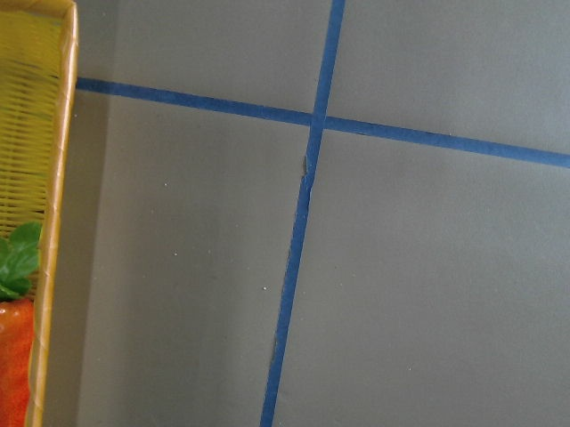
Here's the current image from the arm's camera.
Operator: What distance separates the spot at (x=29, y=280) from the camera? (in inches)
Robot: It's about 12.1 inches away.
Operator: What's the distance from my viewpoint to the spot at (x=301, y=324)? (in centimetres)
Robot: About 33.9 centimetres from the camera.
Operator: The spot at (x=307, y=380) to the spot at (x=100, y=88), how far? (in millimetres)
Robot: About 290 millimetres apart.
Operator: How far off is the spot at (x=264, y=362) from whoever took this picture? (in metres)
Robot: The camera is 0.342 metres from the spot at (x=264, y=362).
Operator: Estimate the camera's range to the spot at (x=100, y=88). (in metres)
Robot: Depth: 0.325 metres.
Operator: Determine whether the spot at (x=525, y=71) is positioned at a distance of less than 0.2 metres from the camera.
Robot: No.
